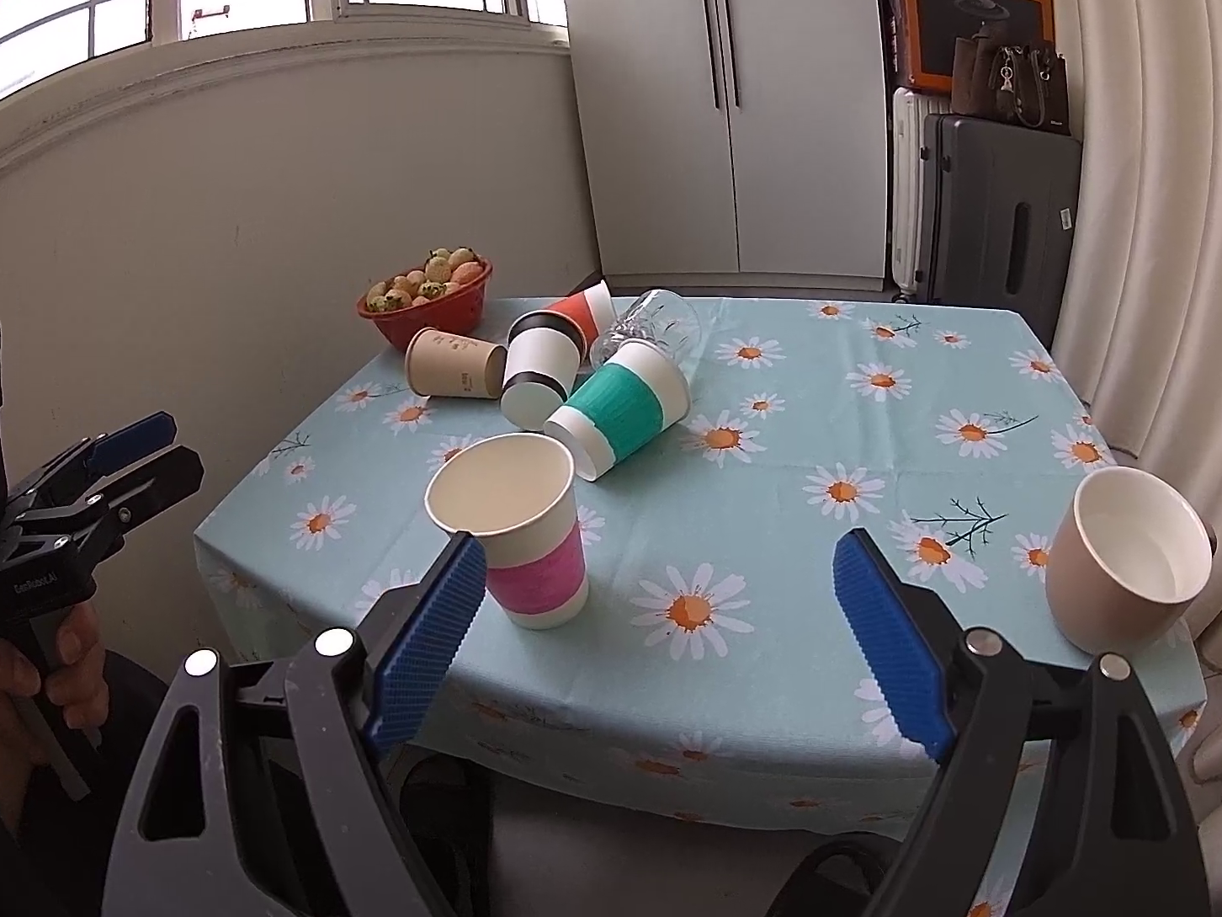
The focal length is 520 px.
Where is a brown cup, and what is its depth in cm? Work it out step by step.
Position in the image: (454, 364)
Edge pixels: (450, 397), (458, 335)
Size in the image = √((458 − 450)² + (397 − 335)²) = 63 px
Real size ≈ 5.9 cm
Distance from the camera = focal length × real size ÷ size in the image = 520 × 5.9 ÷ 63 = 48.7 cm
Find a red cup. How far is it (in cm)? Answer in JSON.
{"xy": [582, 306], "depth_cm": 48.9}
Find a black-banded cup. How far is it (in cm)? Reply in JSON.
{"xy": [541, 365], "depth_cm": 41.0}
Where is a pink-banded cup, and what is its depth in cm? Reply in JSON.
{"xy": [518, 530], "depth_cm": 21.4}
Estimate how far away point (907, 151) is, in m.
1.221
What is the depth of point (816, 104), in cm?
133.6
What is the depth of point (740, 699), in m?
0.217
